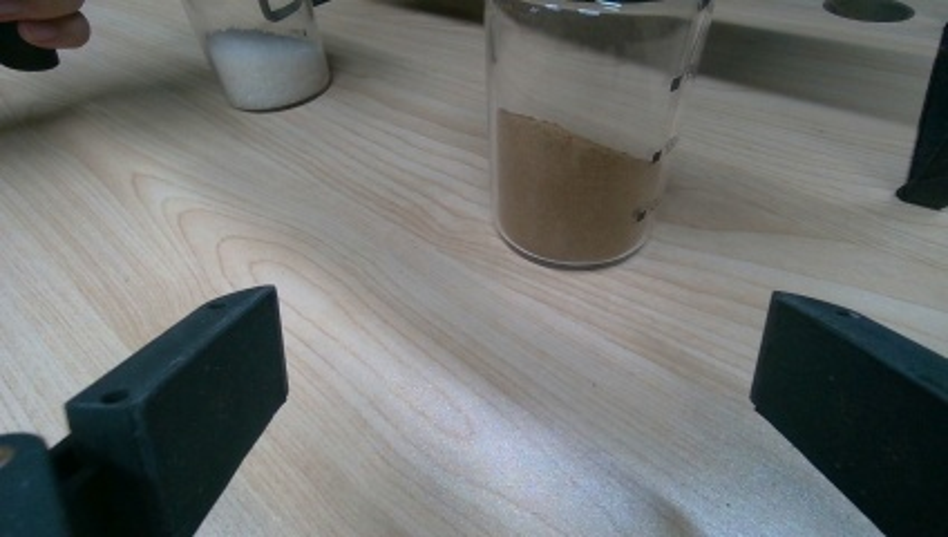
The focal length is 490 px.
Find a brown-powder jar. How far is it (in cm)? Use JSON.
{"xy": [586, 135], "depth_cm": 11.2}
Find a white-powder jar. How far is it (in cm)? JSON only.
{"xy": [262, 52], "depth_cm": 19.7}
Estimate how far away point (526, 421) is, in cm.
10.6
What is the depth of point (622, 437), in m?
0.102
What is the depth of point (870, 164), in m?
0.163
